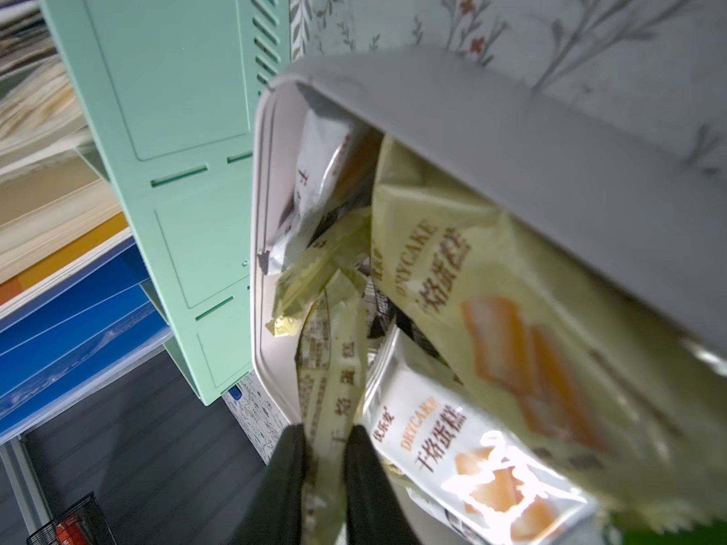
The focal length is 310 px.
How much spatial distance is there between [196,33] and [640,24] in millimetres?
134

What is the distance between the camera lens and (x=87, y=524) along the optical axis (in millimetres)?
464

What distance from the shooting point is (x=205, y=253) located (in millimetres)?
155

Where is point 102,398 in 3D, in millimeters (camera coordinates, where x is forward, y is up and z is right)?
(659, -280, -622)

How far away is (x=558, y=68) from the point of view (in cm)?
8.8

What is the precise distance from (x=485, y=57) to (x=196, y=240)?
14.0 cm

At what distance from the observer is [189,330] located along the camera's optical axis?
0.559 feet

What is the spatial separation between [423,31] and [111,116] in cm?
11.2

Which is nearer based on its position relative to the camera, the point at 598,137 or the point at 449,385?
the point at 598,137

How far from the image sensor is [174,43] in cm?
10.3

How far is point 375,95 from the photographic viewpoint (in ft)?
0.215

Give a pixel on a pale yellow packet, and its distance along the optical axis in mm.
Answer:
(331, 377), 88 mm

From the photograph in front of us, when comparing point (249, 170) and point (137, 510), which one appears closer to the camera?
point (249, 170)

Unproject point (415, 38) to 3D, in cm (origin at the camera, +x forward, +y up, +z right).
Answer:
(10.7, 7.5, 1.7)

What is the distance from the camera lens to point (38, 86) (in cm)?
11.3

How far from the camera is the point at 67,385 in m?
0.163

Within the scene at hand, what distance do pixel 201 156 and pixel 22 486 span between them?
0.844 metres

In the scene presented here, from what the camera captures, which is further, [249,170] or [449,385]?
[249,170]
